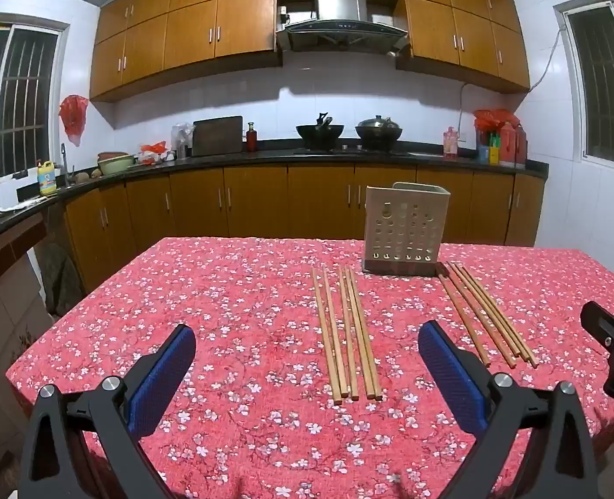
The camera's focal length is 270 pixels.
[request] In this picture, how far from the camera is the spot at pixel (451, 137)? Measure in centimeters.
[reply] The camera is 177.8 cm from the spot at pixel (451, 137).
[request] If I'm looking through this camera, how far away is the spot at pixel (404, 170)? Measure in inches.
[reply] 57.4 in from the camera.
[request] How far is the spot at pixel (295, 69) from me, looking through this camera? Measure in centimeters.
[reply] It's 173.3 cm away.
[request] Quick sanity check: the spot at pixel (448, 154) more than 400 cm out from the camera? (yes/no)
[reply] No
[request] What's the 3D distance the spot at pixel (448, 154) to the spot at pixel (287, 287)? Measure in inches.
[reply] 78.4 in or so.
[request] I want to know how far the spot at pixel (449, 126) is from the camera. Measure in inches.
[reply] 72.3 in, roughly.
